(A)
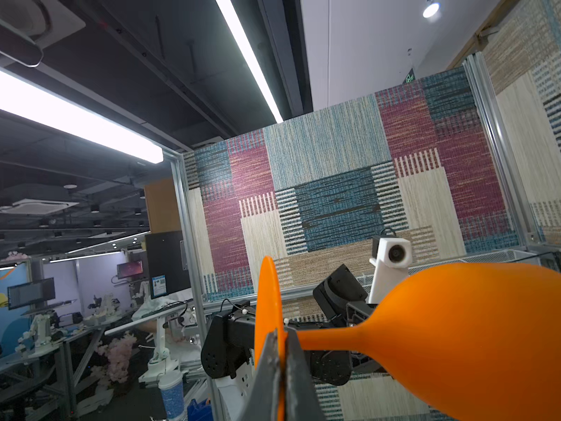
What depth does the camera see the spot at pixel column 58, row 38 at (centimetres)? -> 160.2 cm.
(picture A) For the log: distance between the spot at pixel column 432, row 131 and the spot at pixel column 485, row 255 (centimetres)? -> 37.7 cm.
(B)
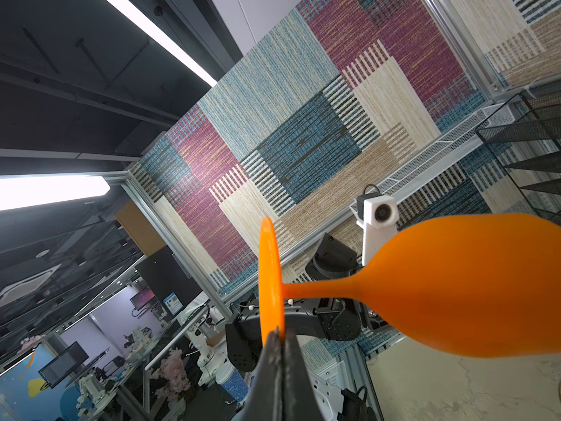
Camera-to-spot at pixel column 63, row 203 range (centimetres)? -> 56.3 cm.
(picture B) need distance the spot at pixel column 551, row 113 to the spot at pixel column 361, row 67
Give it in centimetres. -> 44.5 cm.
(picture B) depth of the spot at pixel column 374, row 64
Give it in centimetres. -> 68.4 cm.
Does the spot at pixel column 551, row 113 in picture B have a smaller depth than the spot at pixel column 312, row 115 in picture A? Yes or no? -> Yes.
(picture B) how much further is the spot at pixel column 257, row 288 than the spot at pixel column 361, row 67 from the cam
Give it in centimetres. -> 14.0 cm.
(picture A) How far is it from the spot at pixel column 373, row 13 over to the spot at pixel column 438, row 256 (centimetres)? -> 203.9 cm.
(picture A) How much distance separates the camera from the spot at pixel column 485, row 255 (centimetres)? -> 68.4 cm.
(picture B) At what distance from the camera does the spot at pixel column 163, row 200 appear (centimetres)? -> 80.3 cm.
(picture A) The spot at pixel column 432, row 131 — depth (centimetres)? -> 74.1 cm.
